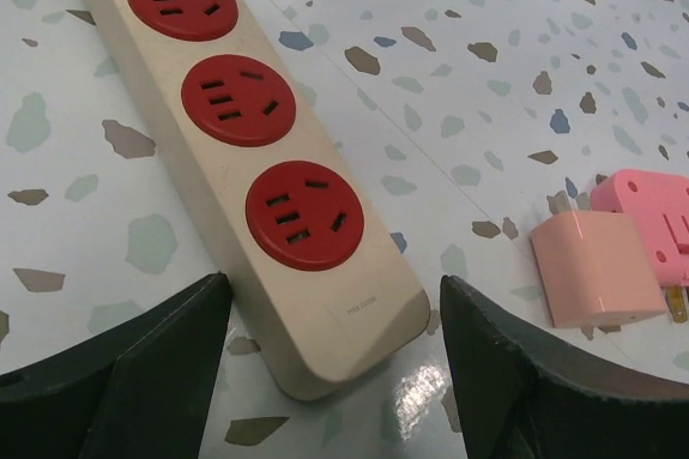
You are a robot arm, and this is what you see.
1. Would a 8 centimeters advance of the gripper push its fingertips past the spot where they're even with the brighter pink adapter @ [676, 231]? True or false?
True
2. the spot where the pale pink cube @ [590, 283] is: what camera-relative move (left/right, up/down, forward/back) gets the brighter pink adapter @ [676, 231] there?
Left by 6.2 centimeters, down by 1.7 centimeters, back by 4.3 centimeters
